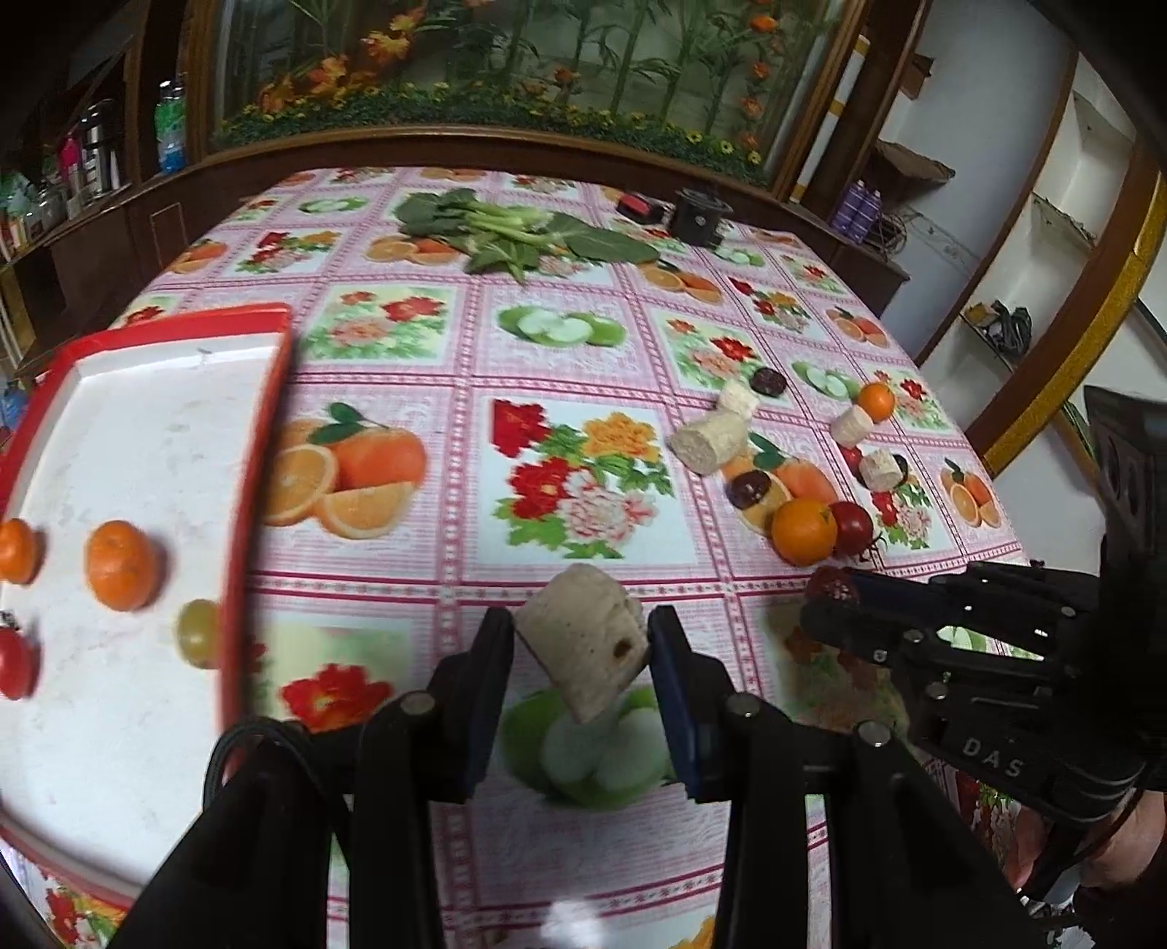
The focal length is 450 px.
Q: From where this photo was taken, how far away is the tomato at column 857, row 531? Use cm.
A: 21.0 cm
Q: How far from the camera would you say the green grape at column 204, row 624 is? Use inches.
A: 4.9 in
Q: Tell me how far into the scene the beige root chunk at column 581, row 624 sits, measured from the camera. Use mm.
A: 103 mm
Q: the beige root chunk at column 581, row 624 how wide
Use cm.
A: 2.8 cm
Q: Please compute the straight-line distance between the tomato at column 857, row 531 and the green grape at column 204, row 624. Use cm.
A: 31.0 cm
